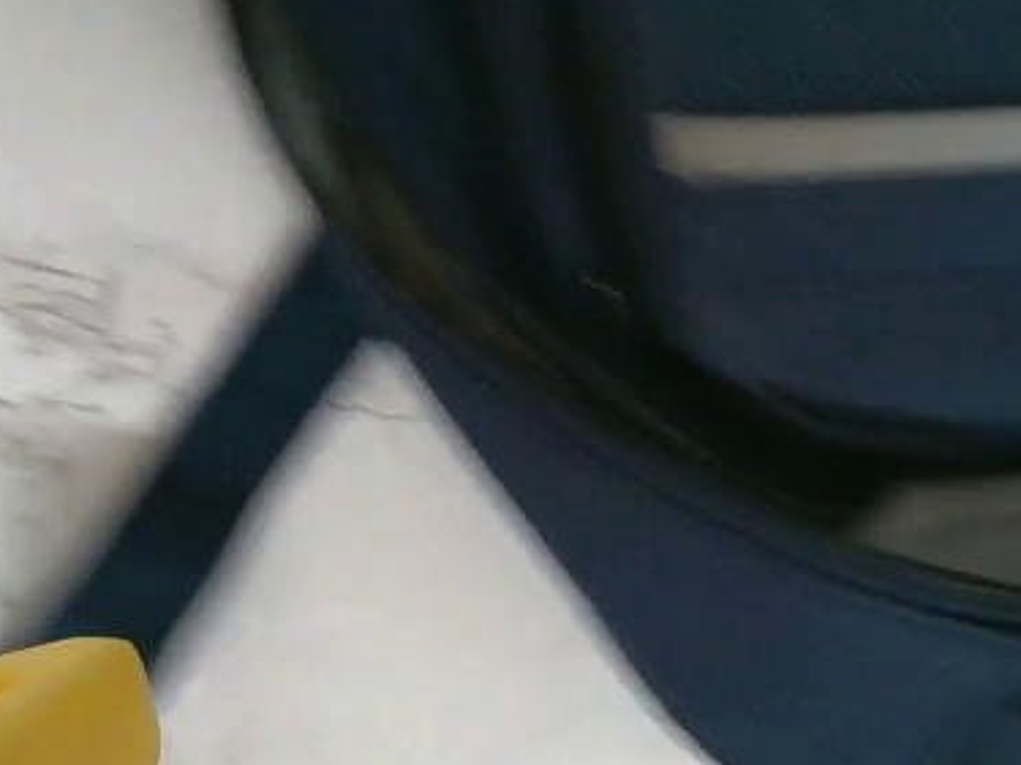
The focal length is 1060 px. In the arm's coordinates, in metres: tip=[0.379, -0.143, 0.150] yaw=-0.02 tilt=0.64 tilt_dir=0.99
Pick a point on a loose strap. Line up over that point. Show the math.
Loose strap: at (213, 464)
Going straight down, the gripper lands at: (403, 528)
Gap right in the picture ≈ -0.037 m
Gap up in the picture ≈ 0.014 m
Picture right, in the arm's axes = (cos(yaw), sin(yaw)) = (cos(-0.02), sin(-0.02)) = (1.000, -0.020)
Picture up, in the arm's axes = (-sin(yaw), cos(yaw)) = (0.020, 1.000)
Move = gap right × picture right + gap up × picture up = -0.037 × (1.000, -0.020) + 0.014 × (0.020, 1.000) = (-0.037, 0.015) m
Goal = tip + move = (0.379, -0.143) + (-0.037, 0.015) = (0.342, -0.128) m
Distance to move = √((-0.037)² + 0.015²) = 0.040 m
Lined up before the move (within 0.02 m)? 0.040 ≥ 0.02, so no
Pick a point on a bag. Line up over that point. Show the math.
Bag: at (989, 53)
Going straight down, the gripper lands at: (403, 528)
Gap right in the picture ≈ 0.103 m
Gap up in the picture ≈ 0.097 m
Picture right, in the arm's axes = (cos(yaw), sin(yaw)) = (cos(-0.02), sin(-0.02)) = (1.000, -0.020)
Picture up, in the arm's axes = (-sin(yaw), cos(yaw)) = (0.020, 1.000)
Move = gap right × picture right + gap up × picture up = 0.103 × (1.000, -0.020) + 0.097 × (0.020, 1.000) = (0.105, 0.095) m
Goal = tip + move = (0.379, -0.143) + (0.105, 0.095) = (0.484, -0.048) m
Distance to move = √(0.105² + 0.095²) = 0.142 m
Lined up before the move (within 0.02 m)? 0.142 ≥ 0.02, so no
